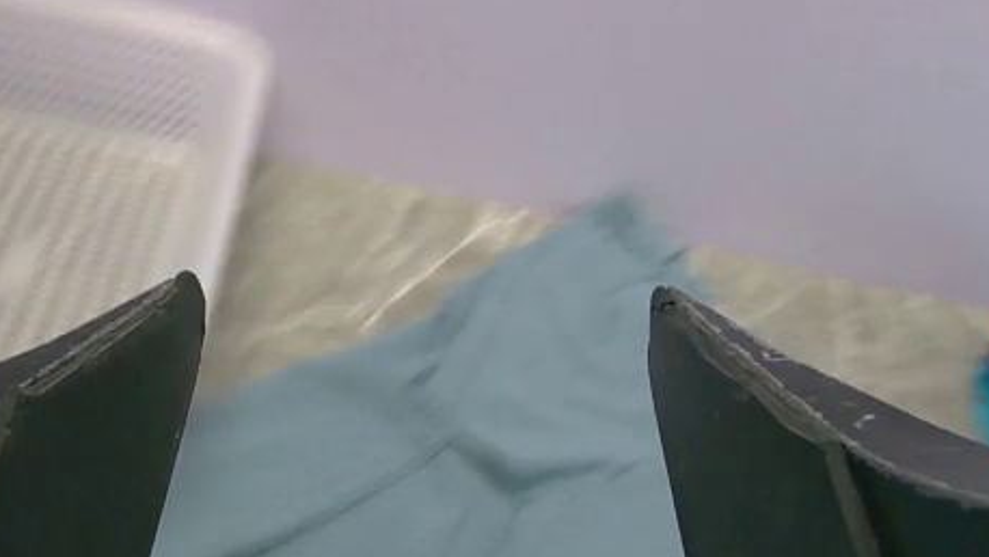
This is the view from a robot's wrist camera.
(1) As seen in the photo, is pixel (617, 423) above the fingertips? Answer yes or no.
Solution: No.
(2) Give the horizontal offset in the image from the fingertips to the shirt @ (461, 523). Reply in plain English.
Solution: It comes to 7 mm to the right.
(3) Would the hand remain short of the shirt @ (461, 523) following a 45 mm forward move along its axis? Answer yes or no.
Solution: Yes.
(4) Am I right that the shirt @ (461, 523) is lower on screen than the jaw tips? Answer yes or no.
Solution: Yes.
